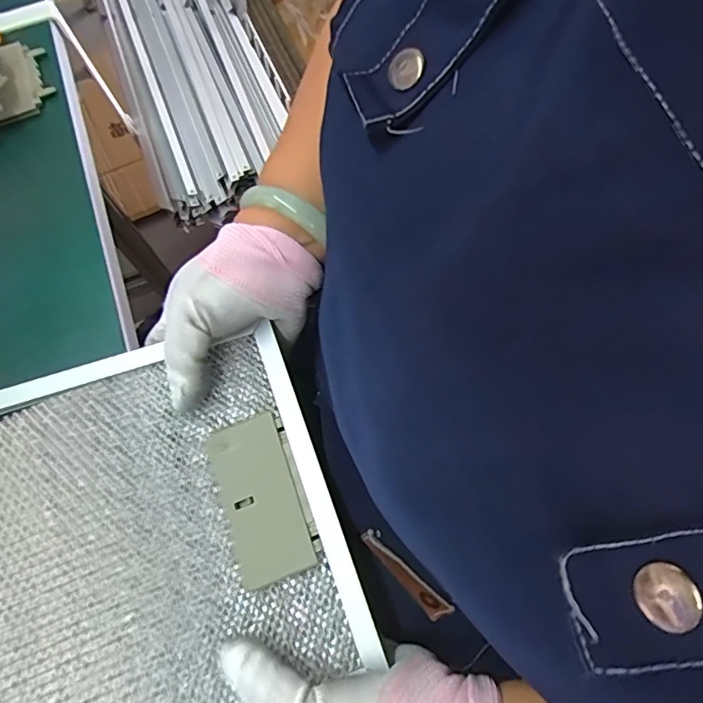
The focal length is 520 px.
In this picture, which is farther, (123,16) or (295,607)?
(123,16)

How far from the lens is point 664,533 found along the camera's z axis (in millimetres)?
122

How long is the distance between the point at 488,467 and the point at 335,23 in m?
0.19

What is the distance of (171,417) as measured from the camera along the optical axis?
12.29 inches

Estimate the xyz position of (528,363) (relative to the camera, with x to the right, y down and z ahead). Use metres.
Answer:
(0.049, 0.003, 0.141)

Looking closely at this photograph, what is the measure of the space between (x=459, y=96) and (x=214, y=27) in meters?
0.67

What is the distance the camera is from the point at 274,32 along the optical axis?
902 millimetres

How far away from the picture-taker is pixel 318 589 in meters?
0.28

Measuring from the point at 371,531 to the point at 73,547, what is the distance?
0.519 feet

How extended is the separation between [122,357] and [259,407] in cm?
8.8

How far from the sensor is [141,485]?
30.3 centimetres

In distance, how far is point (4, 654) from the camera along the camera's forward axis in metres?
0.28

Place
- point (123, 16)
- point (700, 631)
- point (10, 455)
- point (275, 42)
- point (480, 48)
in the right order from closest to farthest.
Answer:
point (700, 631), point (480, 48), point (10, 455), point (123, 16), point (275, 42)

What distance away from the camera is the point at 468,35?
15.5 centimetres

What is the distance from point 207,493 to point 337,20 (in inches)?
9.69

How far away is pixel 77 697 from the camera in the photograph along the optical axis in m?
0.27

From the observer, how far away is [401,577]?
0.29 meters

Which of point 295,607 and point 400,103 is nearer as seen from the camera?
point 400,103

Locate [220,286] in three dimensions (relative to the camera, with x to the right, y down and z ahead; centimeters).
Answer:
(-7.1, -3.6, 28.9)

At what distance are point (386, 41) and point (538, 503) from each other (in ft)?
0.53

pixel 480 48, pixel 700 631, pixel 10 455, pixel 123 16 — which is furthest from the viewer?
pixel 123 16

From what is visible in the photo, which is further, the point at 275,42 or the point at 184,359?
the point at 275,42

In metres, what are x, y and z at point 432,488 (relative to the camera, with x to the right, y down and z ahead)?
(0.029, 0.047, 0.180)
